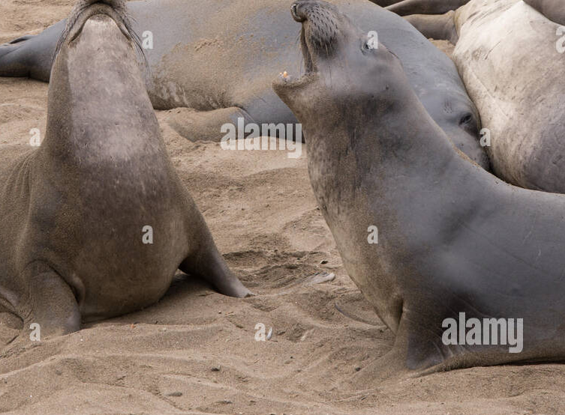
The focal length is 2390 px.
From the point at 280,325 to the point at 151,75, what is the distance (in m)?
4.93

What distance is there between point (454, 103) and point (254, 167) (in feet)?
3.21

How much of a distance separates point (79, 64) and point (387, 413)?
2.45 m

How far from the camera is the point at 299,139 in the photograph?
441 inches

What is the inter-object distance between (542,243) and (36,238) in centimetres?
202

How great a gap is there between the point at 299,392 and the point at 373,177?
0.70m

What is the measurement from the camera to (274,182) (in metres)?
10.1

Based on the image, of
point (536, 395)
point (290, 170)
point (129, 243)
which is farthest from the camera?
point (290, 170)

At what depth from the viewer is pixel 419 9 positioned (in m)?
13.9

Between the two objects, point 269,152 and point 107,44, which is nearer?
point 107,44

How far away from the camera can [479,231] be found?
23.0 ft

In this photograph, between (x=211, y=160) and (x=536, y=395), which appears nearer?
(x=536, y=395)

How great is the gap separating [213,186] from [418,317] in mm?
3283

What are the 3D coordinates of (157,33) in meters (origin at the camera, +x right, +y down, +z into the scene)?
(-0.67, -0.94, 12.81)

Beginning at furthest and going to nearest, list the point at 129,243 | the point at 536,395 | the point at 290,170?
the point at 290,170
the point at 129,243
the point at 536,395

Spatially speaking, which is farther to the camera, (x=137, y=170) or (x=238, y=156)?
(x=238, y=156)

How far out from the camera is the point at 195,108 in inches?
477

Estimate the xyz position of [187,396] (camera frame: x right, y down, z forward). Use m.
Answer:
(-0.26, 0.53, 6.66)

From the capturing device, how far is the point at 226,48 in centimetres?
1218

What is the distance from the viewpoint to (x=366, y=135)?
7031mm

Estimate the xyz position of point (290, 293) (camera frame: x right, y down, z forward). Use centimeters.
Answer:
(3, 30, 823)

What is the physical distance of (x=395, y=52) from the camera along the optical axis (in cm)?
1118

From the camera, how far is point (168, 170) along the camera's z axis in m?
8.25
